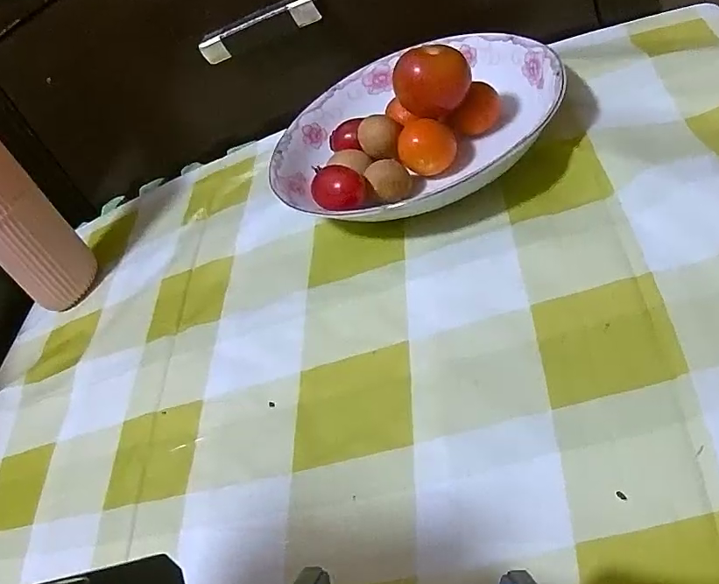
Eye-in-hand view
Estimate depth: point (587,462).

Roughly 8.5 in.

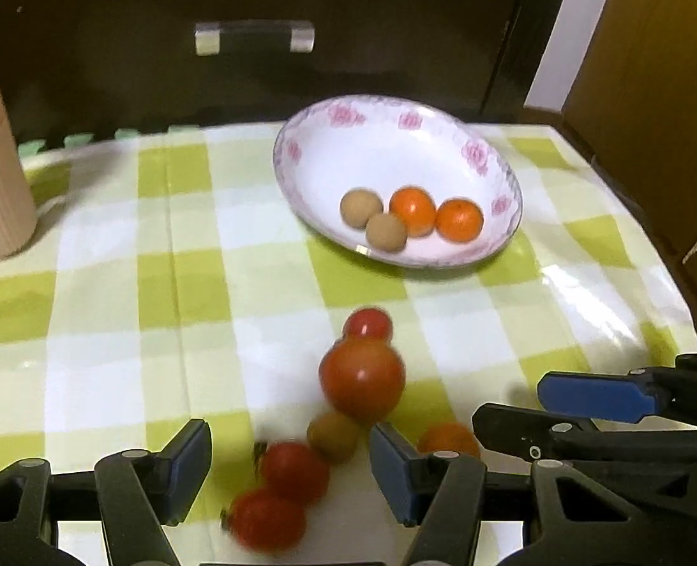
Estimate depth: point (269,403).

Roughly 9.5 in.

